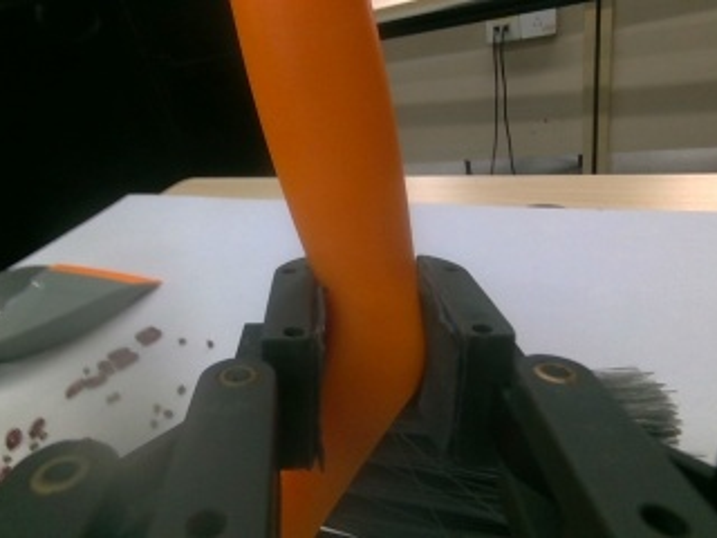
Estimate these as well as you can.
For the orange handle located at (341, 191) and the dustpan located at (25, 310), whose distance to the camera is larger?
the dustpan
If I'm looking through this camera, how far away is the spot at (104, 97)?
132.8 centimetres
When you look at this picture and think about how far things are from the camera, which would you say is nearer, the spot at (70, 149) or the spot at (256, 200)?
the spot at (256, 200)
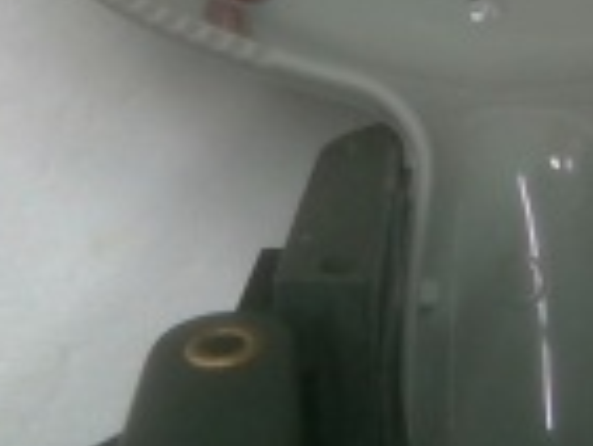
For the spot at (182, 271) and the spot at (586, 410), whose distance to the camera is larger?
the spot at (182, 271)
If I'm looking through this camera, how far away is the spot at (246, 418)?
6.4 centimetres
